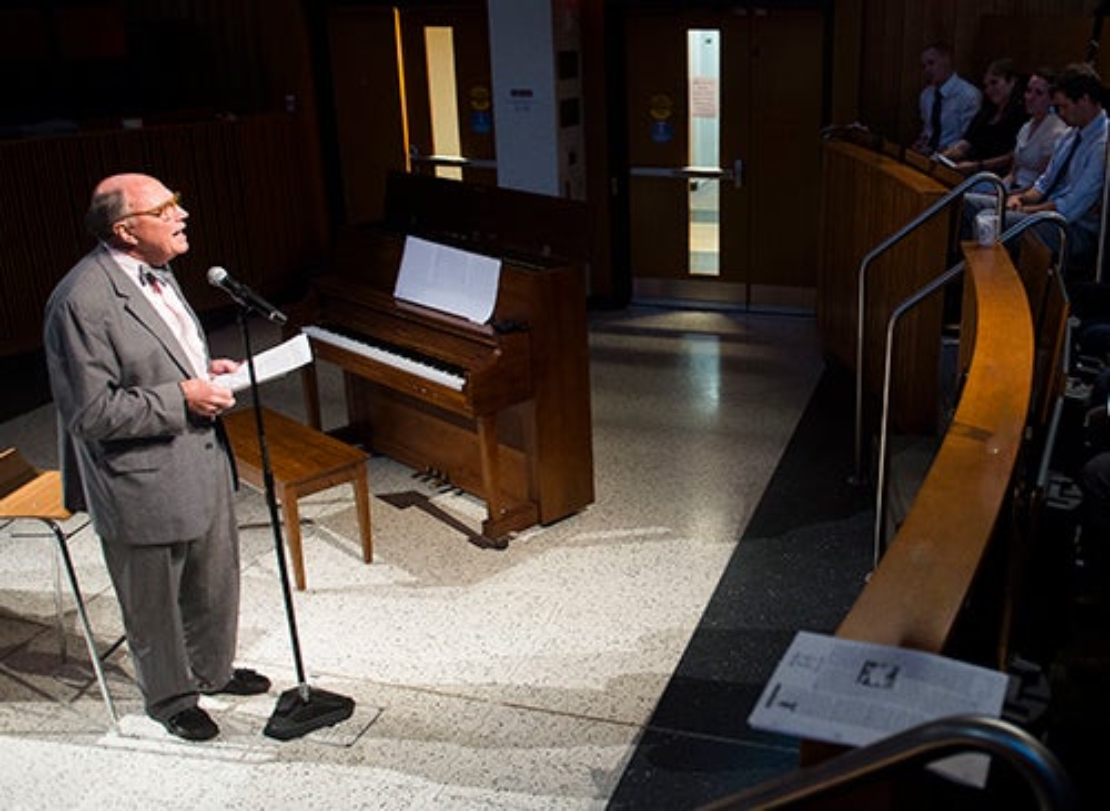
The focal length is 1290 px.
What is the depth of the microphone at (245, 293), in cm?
367.6
